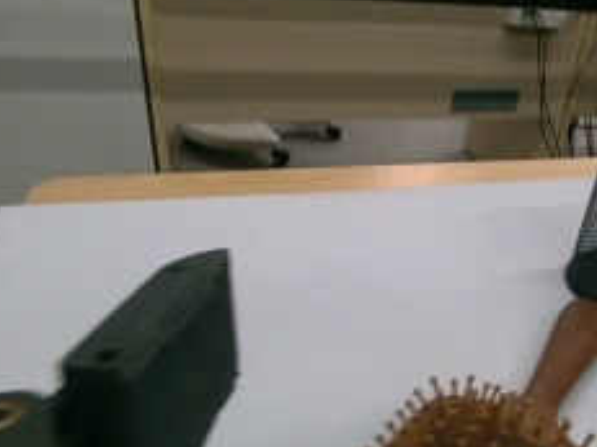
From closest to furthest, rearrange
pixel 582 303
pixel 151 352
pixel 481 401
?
pixel 151 352 < pixel 481 401 < pixel 582 303

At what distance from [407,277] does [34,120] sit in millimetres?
1255

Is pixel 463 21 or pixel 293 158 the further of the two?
pixel 293 158

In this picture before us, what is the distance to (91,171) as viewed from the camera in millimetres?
1466

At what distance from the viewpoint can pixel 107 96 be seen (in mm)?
1392

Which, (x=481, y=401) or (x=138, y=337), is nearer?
(x=138, y=337)

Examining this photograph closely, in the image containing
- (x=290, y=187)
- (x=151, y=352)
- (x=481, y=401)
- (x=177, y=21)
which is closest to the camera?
(x=151, y=352)

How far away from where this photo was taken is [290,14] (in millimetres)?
1394

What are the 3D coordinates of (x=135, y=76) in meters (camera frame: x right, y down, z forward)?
(-0.370, -0.340, 1.385)

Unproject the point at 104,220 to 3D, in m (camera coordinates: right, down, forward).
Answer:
(-0.131, -0.001, 0.409)

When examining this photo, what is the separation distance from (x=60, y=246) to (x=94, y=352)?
33.1 centimetres

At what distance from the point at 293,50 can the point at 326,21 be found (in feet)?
0.36

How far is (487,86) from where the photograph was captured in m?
1.57

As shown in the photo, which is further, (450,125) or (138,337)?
(450,125)

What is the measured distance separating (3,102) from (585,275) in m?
1.34

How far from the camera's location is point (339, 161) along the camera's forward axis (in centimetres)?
207.3

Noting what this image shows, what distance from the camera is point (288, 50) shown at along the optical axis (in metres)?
1.44

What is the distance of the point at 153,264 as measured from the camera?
1.180 feet

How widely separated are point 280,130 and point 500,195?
1825 mm

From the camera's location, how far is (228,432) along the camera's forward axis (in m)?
0.24

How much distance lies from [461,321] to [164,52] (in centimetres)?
124.6

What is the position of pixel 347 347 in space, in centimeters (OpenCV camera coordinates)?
(2.6, 6.5, 29.1)

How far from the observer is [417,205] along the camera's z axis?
43.7 cm
